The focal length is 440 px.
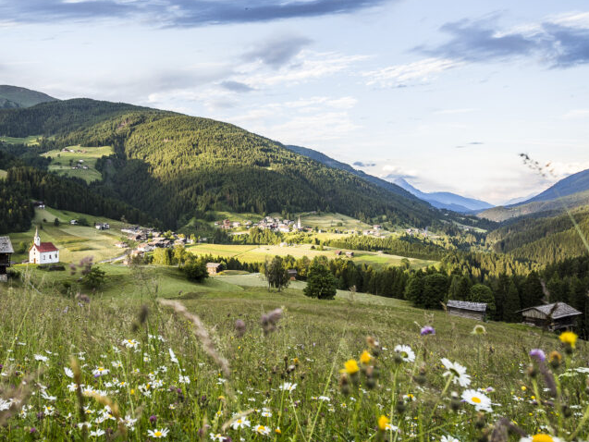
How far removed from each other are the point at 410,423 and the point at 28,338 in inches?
194

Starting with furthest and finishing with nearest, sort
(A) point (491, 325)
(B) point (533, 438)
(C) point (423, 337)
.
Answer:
(A) point (491, 325), (C) point (423, 337), (B) point (533, 438)

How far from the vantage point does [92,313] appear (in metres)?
6.73

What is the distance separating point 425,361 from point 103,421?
2.49 meters

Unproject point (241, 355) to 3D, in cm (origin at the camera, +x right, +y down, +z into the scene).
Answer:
(-83, 204, 656)

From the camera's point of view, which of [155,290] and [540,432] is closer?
[540,432]

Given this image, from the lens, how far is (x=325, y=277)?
71076 mm

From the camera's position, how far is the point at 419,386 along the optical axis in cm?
269

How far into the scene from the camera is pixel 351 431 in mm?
4002

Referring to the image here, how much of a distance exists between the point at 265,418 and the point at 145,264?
8.10ft

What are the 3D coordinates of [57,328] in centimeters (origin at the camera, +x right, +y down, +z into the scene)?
(-388, 177, 675)

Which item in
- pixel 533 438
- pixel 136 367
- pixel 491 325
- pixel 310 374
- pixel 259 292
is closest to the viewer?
pixel 533 438

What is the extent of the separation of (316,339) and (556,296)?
281 feet

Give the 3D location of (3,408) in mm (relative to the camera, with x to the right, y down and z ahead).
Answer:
(-1518, 979, 2122)

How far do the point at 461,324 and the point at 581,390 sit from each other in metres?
41.2

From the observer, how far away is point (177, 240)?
7521 cm

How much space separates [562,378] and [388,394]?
2.56 metres

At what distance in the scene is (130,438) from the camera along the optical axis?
316cm

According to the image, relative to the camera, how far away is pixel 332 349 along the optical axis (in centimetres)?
794

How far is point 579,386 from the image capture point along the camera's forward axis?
474 centimetres

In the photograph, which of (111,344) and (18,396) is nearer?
(18,396)

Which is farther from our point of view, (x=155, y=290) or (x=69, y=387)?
(x=155, y=290)

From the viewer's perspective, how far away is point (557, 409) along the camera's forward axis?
2682 millimetres
